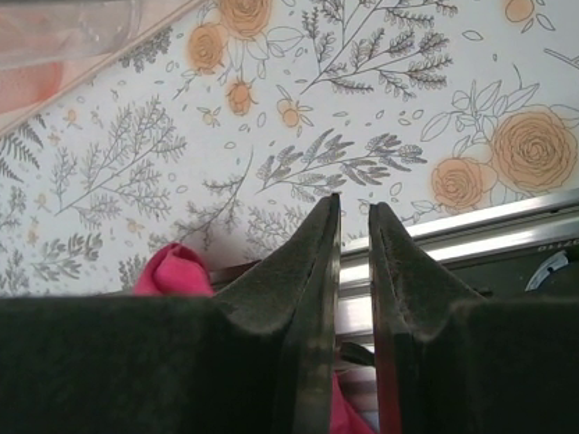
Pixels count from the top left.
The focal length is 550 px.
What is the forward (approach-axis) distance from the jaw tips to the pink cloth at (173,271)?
Looks like 0.072 metres.
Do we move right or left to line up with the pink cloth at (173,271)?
It's left for the pink cloth at (173,271).
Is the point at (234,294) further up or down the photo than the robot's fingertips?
In the photo, the point at (234,294) appears further down.
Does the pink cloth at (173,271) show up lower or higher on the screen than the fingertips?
In the image, the pink cloth at (173,271) appears lower than the fingertips.
